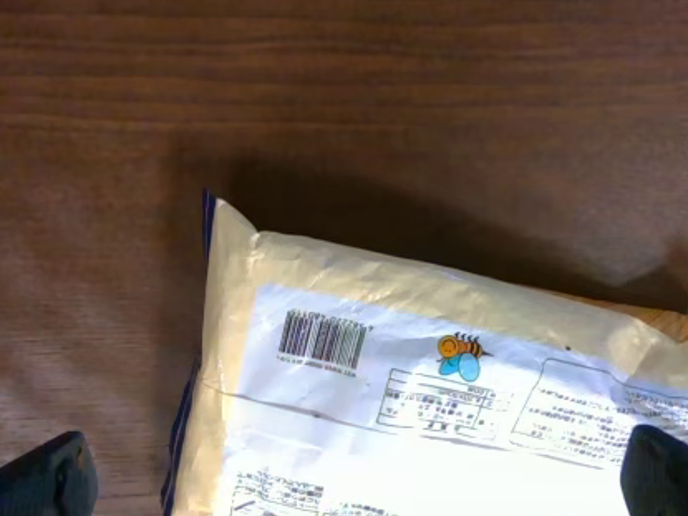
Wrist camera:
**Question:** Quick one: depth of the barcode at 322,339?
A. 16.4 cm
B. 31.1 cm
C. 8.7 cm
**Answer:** A

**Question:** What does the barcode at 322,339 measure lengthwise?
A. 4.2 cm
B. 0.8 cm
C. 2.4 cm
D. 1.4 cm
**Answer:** C

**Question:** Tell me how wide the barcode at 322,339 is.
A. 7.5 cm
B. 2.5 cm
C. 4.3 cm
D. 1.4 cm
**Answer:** D

